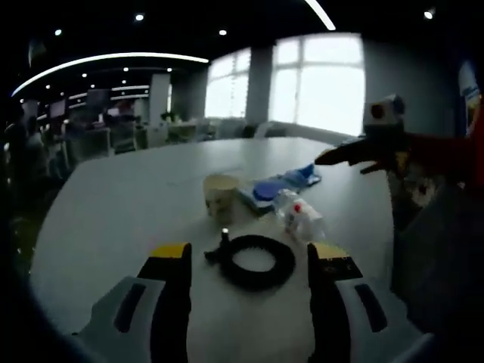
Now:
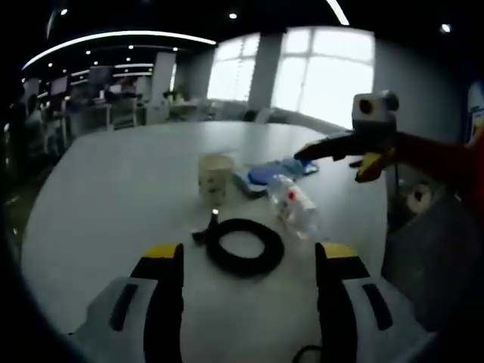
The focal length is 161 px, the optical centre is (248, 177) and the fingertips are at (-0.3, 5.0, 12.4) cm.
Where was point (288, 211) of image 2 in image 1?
[295, 223]
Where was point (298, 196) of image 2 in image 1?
[303, 207]
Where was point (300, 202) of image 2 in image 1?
[306, 213]
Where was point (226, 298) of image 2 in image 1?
[241, 311]
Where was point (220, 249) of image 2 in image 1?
[233, 265]
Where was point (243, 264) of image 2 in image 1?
[255, 277]
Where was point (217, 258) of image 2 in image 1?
[230, 275]
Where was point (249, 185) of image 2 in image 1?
[255, 202]
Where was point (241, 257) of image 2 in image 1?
[253, 271]
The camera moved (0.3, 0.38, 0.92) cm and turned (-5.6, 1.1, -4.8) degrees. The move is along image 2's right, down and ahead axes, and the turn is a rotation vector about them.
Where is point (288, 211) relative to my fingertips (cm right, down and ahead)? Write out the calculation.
In image 1: (295, 223)
Lens distortion: small
With the camera's turn undone = (295, 223) rotated by (5.6, -1.1, 4.8) degrees = (287, 210)
Shift in x = 287 - 288 = -1 px, too small to triangulate
Depth by eye ~ 25.6 cm
Right of the camera ~ 6.5 cm
Down from the camera ~ 5.6 cm
Offset = (right, down, depth) - fingertips = (6.5, 5.6, 25.6) - (-0.3, 5.0, 12.4) = (6.8, 0.6, 13.2) cm
Between the fingers? no
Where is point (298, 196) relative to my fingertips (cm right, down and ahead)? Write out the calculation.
In image 1: (303, 207)
Lens distortion: small
With the camera's turn undone = (303, 207) rotated by (5.6, -1.1, 4.8) degrees = (297, 195)
Shift in x = 297 - 298 = -1 px, too small to triangulate
Depth by eye ~ 26.4 cm
Right of the camera ~ 8.4 cm
Down from the camera ~ 3.2 cm
Offset = (right, down, depth) - fingertips = (8.4, 3.2, 26.4) - (-0.3, 5.0, 12.4) = (8.7, -1.8, 14.0) cm
Between the fingers? no
